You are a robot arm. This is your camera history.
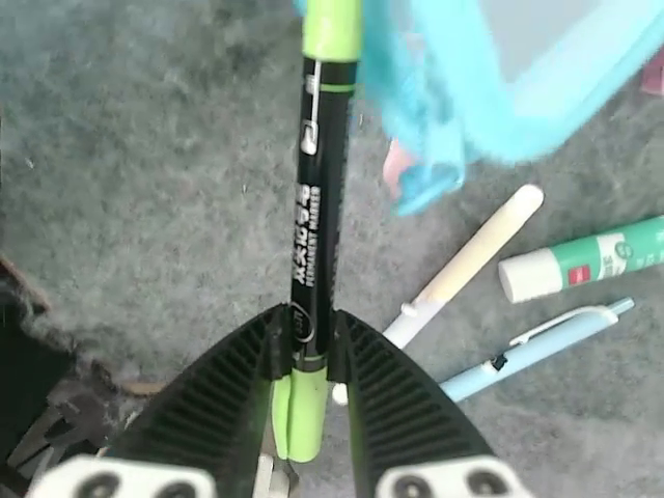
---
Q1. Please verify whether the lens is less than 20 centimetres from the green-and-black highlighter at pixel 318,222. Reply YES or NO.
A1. YES

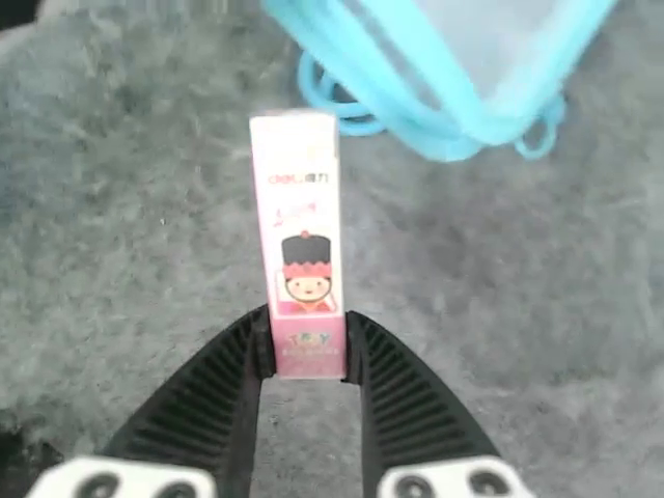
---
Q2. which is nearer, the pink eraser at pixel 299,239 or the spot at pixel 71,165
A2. Should be the pink eraser at pixel 299,239.

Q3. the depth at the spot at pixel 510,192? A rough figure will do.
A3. The spot at pixel 510,192 sits about 22 centimetres away.

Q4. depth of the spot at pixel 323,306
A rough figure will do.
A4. It's about 12 centimetres away.

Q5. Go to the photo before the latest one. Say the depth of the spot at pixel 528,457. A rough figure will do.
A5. 27 centimetres or so.

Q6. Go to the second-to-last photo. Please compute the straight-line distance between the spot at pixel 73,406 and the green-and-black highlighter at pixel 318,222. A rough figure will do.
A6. About 21 centimetres.

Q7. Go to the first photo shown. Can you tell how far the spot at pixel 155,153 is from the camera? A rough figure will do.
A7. It's roughly 20 centimetres from the lens.

